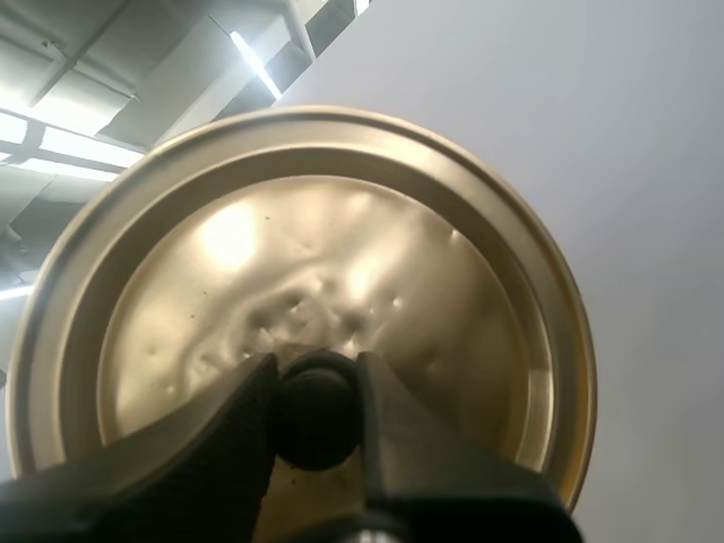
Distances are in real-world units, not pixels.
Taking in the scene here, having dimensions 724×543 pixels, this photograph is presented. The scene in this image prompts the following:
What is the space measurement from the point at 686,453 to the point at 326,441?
475mm

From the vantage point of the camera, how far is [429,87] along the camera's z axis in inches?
15.32

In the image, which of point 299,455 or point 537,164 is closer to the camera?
point 299,455

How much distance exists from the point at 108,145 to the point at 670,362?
6.094 feet

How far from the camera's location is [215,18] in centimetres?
177.7

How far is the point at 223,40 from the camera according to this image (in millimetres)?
1909

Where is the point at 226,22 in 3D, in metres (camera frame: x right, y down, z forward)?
(-0.606, -1.052, 1.845)

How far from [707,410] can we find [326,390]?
476 millimetres

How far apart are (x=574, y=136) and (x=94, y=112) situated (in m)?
1.809

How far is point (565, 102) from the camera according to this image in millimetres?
392

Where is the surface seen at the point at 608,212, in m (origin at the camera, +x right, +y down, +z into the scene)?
(0.219, -0.054, 0.403)

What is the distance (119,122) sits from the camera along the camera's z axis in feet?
5.825

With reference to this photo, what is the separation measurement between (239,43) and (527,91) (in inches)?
78.38

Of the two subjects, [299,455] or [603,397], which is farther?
[603,397]

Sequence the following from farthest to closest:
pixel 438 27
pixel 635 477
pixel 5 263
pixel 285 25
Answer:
1. pixel 285 25
2. pixel 5 263
3. pixel 635 477
4. pixel 438 27

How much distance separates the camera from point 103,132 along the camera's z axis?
174.5cm

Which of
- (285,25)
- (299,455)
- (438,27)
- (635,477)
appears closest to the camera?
(299,455)

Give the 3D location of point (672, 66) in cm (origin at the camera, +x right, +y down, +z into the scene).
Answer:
(27.1, -18.3, 39.0)

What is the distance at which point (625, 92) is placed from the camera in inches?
15.41

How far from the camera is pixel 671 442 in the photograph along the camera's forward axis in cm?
43.0

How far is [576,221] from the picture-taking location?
1.321 ft

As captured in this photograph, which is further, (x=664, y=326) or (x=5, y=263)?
(x=5, y=263)

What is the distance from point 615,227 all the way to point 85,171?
5.671 feet
